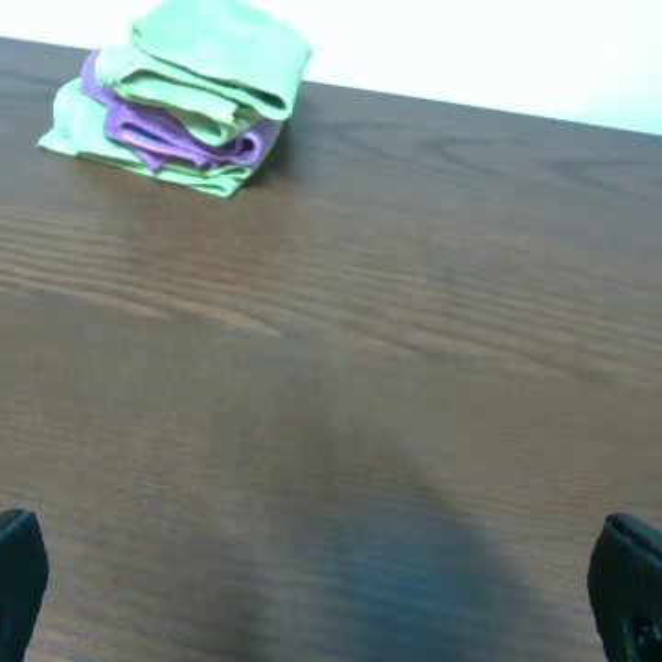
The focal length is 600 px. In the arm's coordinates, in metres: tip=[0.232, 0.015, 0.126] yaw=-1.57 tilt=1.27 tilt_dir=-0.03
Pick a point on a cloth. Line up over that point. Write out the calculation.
Cloth: pixel (144, 127)
Where the gripper would land: below the picture
Offset right in the picture ≈ -0.101 m
Offset up in the picture ≈ 0.322 m
Picture right, in the arm's axes = (cos(yaw), sin(yaw)) = (cos(-1.57), sin(-1.57)) = (0.001, -1.000)
Picture up, in the arm's axes = (-sin(yaw), cos(yaw)) = (1.000, 0.001)
Move = offset right × picture right + offset up × picture up = -0.101 × (0.001, -1.000) + 0.322 × (1.000, 0.001) = (0.322, 0.101) m
New position = tip + move = (0.232, 0.015) + (0.322, 0.101) = (0.554, 0.116) m
Distance to move = √(0.322² + 0.101²) = 0.337 m
Already lined up (within 0.02 m)? 0.337 ≥ 0.02, so no
